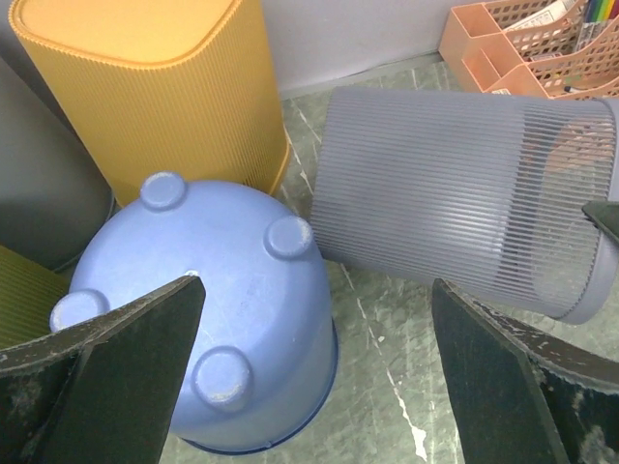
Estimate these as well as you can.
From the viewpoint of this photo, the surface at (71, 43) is 38.4 cm away.
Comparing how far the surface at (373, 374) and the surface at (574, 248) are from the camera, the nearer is the surface at (574, 248).
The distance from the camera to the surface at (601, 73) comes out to 75.0 cm.
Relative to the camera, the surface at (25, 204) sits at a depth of 50.2 cm.
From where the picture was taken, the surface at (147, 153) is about 46.7 cm away.
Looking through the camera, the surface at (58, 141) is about 52.5 cm away.
